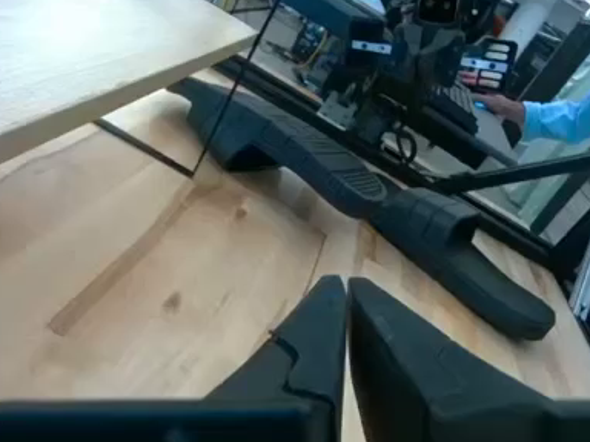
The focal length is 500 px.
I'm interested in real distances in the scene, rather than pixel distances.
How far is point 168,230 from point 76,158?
8.2cm

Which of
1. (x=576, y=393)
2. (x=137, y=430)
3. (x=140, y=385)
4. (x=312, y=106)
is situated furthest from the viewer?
(x=312, y=106)

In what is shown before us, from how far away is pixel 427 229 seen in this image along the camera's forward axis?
0.501 metres

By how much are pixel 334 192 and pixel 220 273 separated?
0.160 metres

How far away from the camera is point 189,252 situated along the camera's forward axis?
1.053 feet

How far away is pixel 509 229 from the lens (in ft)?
2.347

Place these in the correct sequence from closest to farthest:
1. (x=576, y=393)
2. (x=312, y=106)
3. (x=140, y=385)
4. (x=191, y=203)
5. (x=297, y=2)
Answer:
(x=140, y=385) → (x=191, y=203) → (x=576, y=393) → (x=312, y=106) → (x=297, y=2)

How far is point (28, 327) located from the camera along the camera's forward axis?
23.4cm

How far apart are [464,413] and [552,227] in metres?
0.813

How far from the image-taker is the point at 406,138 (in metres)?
0.745

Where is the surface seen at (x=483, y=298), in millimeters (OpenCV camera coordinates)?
(179, 74, 472)

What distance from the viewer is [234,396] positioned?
0.058m

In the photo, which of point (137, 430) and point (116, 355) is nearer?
point (137, 430)

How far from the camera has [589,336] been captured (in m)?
0.565

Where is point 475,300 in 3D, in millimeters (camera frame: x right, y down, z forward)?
(172, 75, 473)

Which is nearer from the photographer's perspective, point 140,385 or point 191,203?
point 140,385

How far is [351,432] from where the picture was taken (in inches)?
10.87

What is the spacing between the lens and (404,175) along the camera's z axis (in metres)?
0.704

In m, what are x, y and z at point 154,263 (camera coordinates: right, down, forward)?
(-0.084, 0.025, 0.301)

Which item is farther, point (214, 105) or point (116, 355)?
point (214, 105)

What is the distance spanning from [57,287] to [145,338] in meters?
0.052

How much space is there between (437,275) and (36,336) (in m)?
0.366

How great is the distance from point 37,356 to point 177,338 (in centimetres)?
6.8
